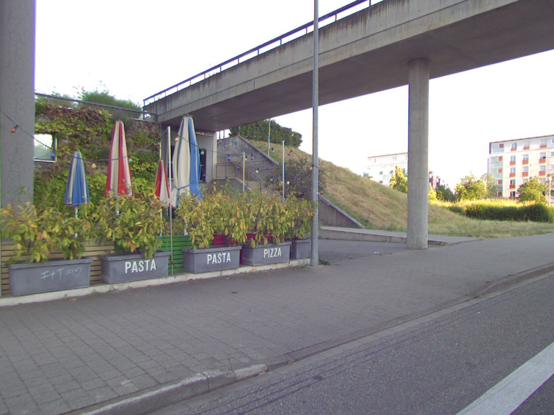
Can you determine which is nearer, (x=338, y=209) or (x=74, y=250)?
(x=74, y=250)

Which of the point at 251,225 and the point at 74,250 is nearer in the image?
the point at 74,250

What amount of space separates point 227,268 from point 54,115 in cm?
1456

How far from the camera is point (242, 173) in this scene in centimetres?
2658

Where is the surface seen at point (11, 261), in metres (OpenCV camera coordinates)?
(-3.61, 0.71, 5.63)

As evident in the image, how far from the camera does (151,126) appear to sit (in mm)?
21287

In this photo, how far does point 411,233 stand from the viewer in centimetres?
1247

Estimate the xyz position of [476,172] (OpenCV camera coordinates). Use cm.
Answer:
(3433, -570, 7128)

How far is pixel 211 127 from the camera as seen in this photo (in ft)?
76.0

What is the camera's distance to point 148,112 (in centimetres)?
2170

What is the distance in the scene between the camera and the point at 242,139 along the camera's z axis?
27.2 m

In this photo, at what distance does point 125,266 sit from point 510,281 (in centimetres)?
678

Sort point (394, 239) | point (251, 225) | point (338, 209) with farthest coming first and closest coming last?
1. point (338, 209)
2. point (394, 239)
3. point (251, 225)

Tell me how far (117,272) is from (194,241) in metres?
1.72

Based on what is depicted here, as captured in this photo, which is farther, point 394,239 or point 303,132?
point 303,132

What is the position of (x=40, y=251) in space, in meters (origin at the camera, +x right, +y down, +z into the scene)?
(-3.18, 0.56, 5.54)

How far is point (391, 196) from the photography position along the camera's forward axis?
29.3m

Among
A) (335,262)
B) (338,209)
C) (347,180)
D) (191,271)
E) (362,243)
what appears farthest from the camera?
(347,180)

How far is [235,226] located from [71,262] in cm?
287

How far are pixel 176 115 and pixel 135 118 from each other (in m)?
2.13

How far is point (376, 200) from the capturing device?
25783 millimetres

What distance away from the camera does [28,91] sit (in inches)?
294

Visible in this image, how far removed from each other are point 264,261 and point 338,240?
23.8 ft
